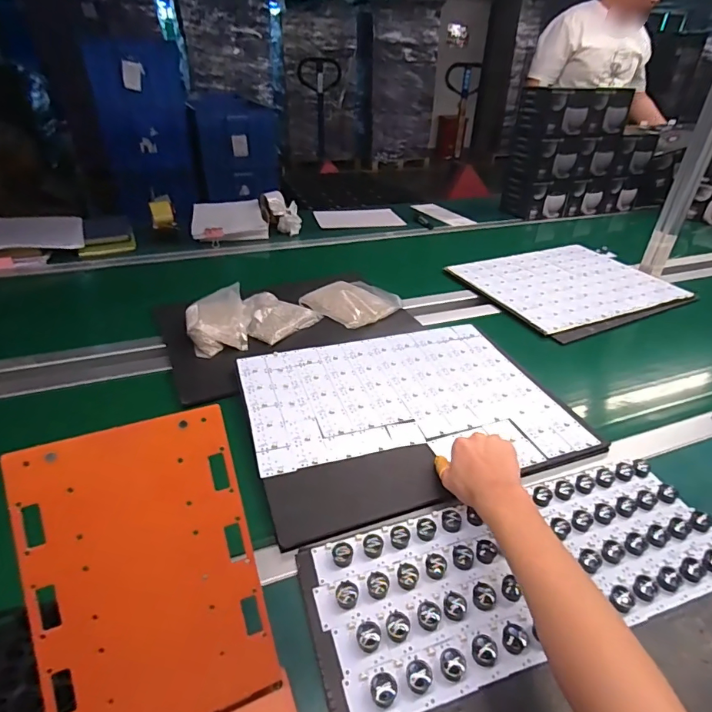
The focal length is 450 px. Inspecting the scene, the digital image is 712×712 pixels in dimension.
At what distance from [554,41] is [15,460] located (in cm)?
213.6

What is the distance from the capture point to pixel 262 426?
2.135 feet

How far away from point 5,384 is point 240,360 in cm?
38.7

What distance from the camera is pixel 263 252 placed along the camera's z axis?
1335 millimetres

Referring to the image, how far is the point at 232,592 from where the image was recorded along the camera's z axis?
370 mm

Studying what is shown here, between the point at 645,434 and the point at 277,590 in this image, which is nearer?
the point at 277,590

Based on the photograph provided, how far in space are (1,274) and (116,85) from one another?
4.547ft

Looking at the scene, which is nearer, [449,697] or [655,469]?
[449,697]

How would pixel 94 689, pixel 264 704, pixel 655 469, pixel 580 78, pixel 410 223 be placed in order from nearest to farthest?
1. pixel 94 689
2. pixel 264 704
3. pixel 655 469
4. pixel 410 223
5. pixel 580 78

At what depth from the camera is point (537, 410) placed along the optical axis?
2.295 ft

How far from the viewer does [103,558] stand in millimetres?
343

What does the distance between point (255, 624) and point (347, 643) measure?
0.347 ft

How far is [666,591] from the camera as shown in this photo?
473 millimetres

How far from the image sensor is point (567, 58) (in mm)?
1724

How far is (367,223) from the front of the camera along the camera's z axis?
4.873 ft

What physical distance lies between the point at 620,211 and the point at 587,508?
1.504 meters

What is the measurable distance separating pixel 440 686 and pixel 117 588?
290 millimetres

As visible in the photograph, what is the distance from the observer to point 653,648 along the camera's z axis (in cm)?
43.6

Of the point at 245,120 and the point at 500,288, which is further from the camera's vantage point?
the point at 245,120

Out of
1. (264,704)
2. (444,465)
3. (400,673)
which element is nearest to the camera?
(264,704)

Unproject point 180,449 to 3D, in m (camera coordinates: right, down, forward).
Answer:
(-0.146, 0.077, 0.372)

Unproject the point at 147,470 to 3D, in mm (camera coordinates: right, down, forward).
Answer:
(-168, 93, 361)

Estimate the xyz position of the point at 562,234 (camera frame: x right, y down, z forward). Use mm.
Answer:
(751, -441, 1631)
